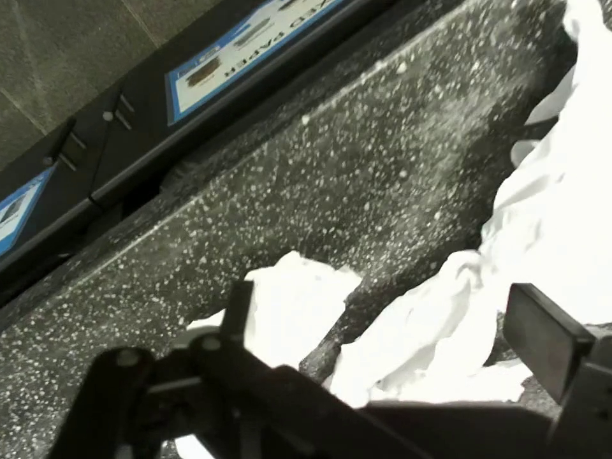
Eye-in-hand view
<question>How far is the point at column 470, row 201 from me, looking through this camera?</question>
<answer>11.4 in from the camera.</answer>
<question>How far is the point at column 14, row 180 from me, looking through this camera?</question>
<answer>28.6 in from the camera.</answer>
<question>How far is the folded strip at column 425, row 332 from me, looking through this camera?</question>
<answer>11.3 in from the camera.</answer>
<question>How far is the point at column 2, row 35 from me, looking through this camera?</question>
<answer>35.1 in from the camera.</answer>
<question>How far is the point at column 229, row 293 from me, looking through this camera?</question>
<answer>10.9 in from the camera.</answer>
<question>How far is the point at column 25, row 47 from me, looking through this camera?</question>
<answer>35.8 in from the camera.</answer>
